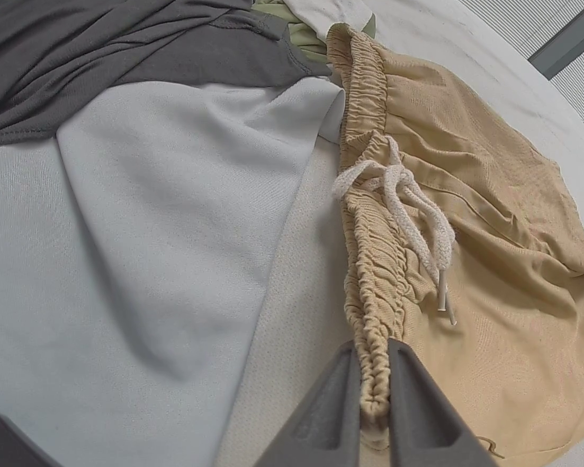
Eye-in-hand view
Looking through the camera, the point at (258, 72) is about 16.6 cm away.
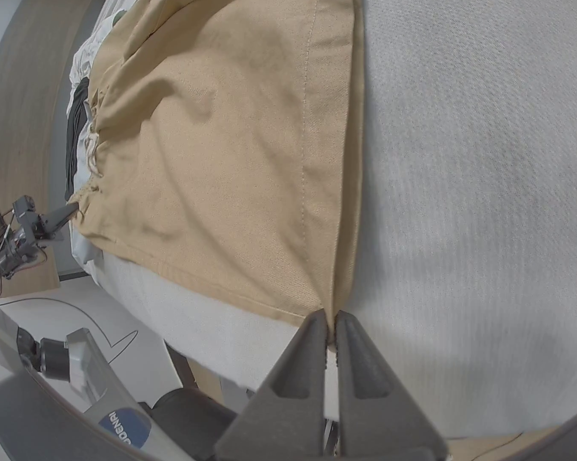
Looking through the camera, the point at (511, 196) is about 5.3 cm away.
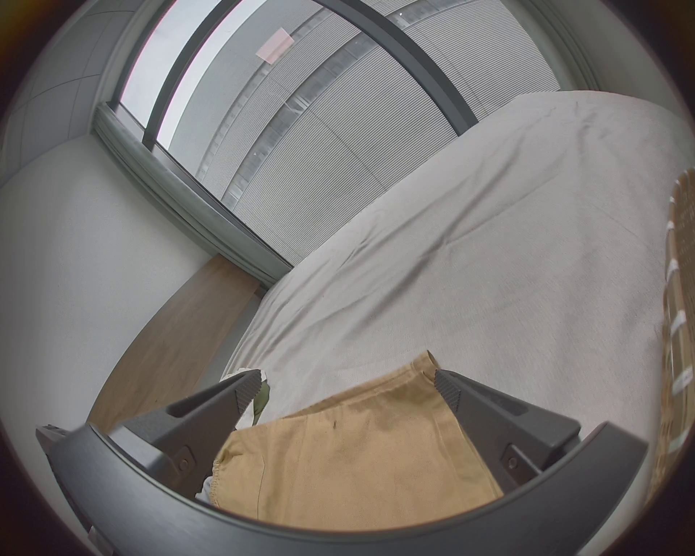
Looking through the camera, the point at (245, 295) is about 118.1 cm away.
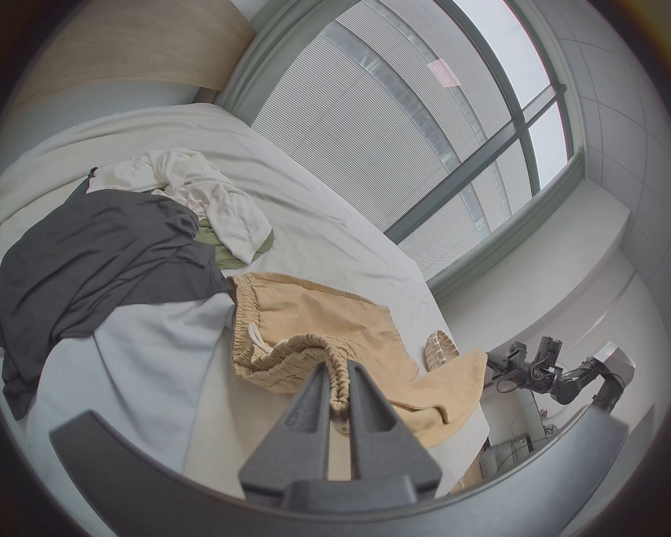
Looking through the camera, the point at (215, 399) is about 15.4 cm away.
